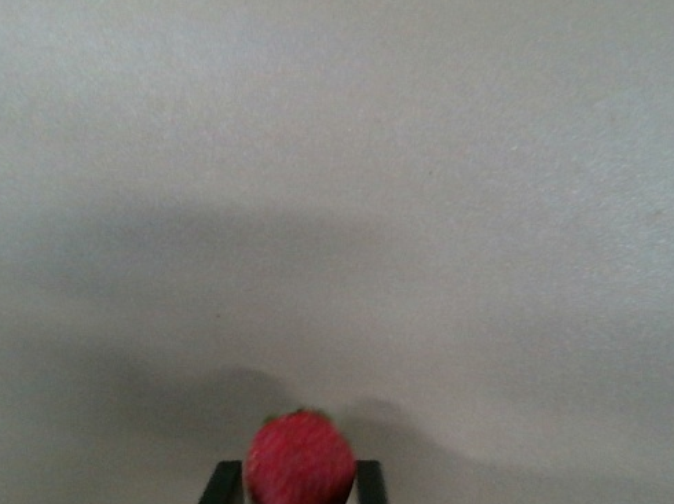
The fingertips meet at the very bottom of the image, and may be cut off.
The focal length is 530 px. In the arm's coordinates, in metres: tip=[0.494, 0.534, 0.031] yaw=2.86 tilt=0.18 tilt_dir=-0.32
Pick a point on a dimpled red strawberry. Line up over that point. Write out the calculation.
Dimpled red strawberry: pixel (299, 473)
Going straight down, the gripper lands at: (298, 489)
Error right in the picture ≈ 0.005 m
Error up in the picture ≈ 0.014 m
Picture right, in the arm's axes = (cos(yaw), sin(yaw)) = (cos(2.86), sin(2.86)) = (-0.961, 0.278)
Picture up, in the arm's axes = (-sin(yaw), cos(yaw)) = (-0.278, -0.961)
Move = error right × picture right + error up × picture up = 0.005 × (-0.961, 0.278) + 0.014 × (-0.278, -0.961) = (-0.009, -0.012) m
Target = tip + move = (0.494, 0.534) + (-0.009, -0.012) = (0.485, 0.522) m
Length of the move = √((-0.009)² + (-0.012)²) = 0.015 m
Lined up already (within 0.02 m)? 0.015 < 0.02, so yes
